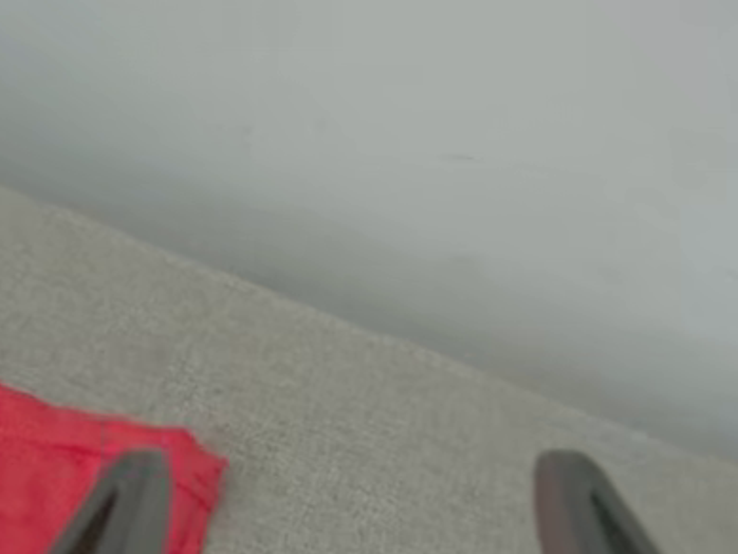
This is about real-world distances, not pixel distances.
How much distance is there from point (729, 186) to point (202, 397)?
0.237m

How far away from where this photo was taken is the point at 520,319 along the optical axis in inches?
19.36

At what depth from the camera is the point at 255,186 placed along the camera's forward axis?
49.0 cm

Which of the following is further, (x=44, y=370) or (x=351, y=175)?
(x=351, y=175)

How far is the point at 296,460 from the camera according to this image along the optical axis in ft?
0.969

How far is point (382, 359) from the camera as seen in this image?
335mm

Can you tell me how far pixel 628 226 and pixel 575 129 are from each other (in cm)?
5.6

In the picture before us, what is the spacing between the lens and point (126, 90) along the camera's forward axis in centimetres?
47.2

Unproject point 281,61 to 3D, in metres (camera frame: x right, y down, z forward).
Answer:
(-0.039, -0.094, 0.430)

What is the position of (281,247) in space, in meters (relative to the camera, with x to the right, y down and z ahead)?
(-0.047, -0.015, 0.502)

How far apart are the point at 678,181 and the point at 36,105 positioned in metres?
0.321

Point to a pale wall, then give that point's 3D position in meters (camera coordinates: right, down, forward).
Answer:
(647, 36), at (0.104, -0.088, 0.366)

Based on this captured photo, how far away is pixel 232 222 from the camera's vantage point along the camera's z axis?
1.646 ft

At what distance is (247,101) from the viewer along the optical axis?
453mm

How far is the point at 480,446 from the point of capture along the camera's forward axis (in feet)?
1.036

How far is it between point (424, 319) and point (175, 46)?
18.4 cm
